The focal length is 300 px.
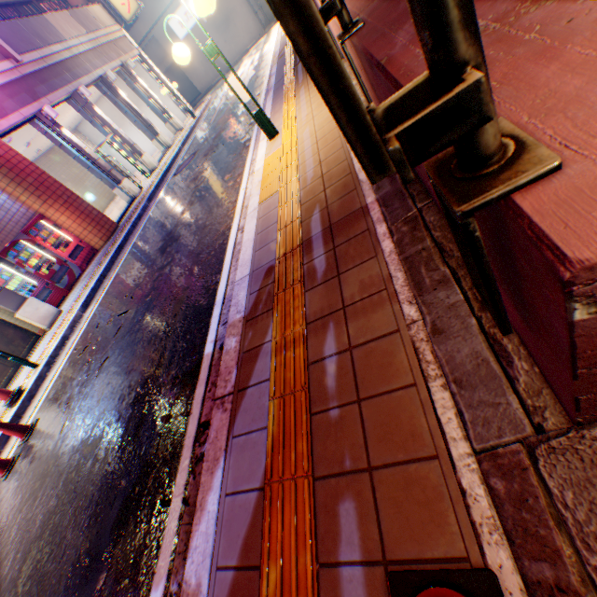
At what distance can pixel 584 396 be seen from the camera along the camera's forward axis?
0.86 m

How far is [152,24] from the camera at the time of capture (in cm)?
2552

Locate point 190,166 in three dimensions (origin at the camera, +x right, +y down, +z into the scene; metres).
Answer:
(-4.00, -4.90, 11.08)

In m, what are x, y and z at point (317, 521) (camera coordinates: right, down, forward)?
(0.09, 1.10, 1.47)

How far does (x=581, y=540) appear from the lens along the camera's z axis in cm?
92

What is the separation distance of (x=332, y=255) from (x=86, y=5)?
2579cm

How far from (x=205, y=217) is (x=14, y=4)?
18413 millimetres

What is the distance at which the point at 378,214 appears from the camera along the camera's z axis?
252 centimetres

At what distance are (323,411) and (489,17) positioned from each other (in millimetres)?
1944

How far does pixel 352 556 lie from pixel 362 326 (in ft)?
3.85

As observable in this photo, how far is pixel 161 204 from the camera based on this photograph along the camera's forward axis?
10.3 metres

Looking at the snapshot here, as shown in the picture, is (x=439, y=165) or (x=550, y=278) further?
(x=439, y=165)

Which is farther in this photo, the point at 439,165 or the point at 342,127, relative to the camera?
the point at 439,165

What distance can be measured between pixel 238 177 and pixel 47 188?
844 centimetres

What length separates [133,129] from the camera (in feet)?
72.8

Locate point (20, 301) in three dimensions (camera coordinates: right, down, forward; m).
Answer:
(-7.79, 0.09, 8.38)

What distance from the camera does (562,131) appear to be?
0.64 meters

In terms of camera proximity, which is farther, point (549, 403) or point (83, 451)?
point (83, 451)

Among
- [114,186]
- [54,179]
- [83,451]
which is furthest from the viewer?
[114,186]

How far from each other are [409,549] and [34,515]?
474 centimetres

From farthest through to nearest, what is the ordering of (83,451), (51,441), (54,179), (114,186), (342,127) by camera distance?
(114,186) > (54,179) > (51,441) > (83,451) > (342,127)

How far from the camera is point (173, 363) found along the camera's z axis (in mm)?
3660

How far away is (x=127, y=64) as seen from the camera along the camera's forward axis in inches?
680
